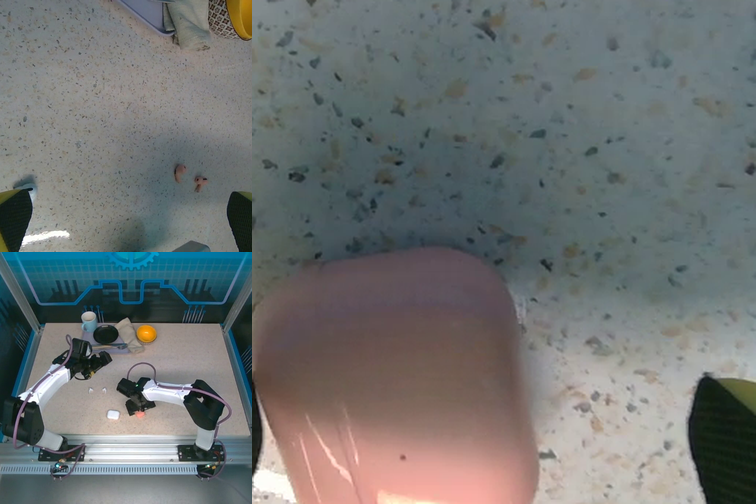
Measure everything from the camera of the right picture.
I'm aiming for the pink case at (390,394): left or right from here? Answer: left
